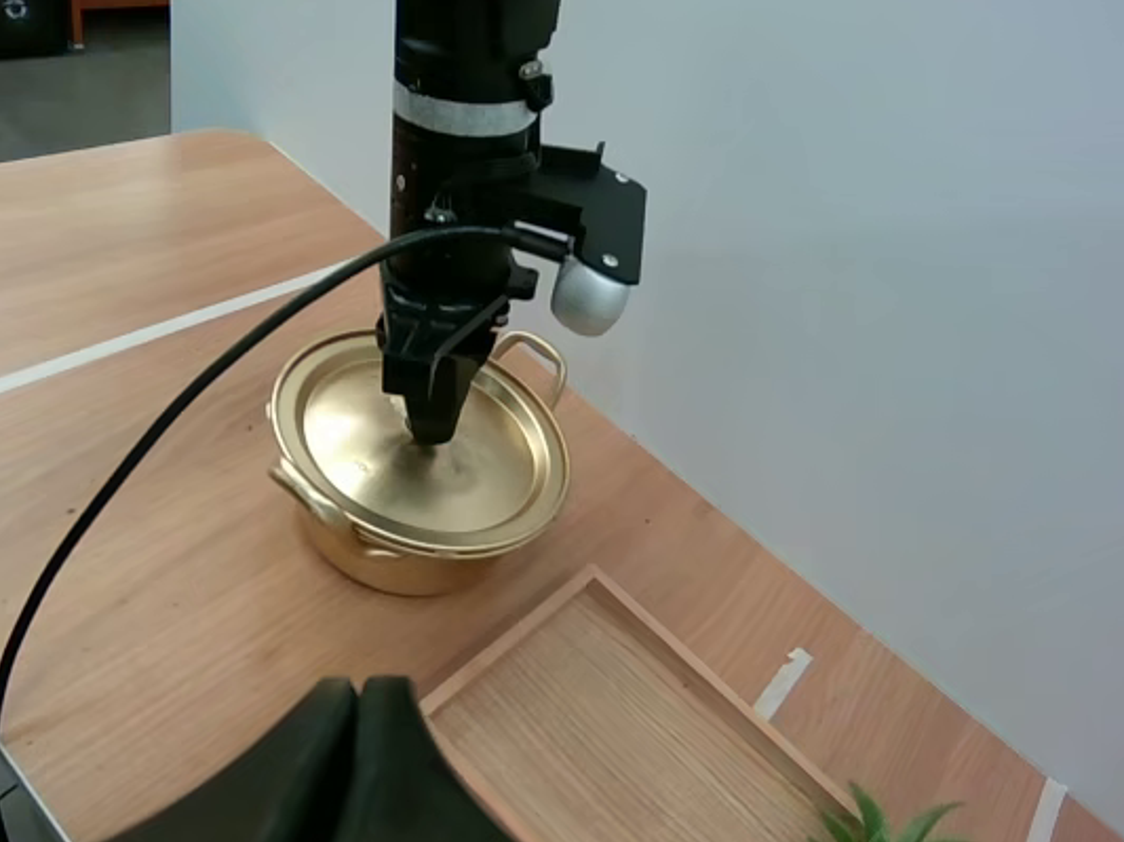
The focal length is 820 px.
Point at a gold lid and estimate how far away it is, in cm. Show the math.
Position in the image: (477, 494)
Opposite edges: (270, 411), (565, 484)
Size in pixels = √((565 - 270)² + (484 - 411)²) = 304 px
Actual size ≈ 16.6 cm
Depth = focal length · actual size / size in pixels = 820 · 16.6 / 304 = 44.8 cm
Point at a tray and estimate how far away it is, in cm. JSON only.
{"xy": [604, 743], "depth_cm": 43.2}
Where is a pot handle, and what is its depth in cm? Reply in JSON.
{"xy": [562, 368], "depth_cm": 50.9}
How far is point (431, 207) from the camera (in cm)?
33.8
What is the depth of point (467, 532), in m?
0.421
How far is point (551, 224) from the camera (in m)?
0.341
